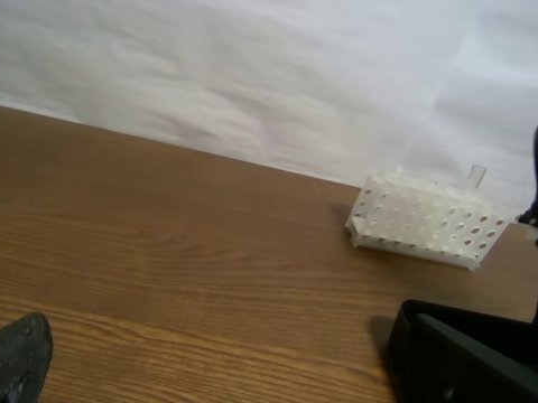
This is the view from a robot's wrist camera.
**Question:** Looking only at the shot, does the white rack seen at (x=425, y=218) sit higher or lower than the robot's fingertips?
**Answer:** Higher.

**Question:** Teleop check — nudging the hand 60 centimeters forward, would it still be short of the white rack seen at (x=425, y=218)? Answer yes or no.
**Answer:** No.

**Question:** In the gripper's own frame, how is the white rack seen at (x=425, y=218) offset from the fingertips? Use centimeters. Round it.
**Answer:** Right by 23 centimeters, down by 15 centimeters, forward by 35 centimeters.

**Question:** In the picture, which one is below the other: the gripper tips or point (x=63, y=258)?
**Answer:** The gripper tips.

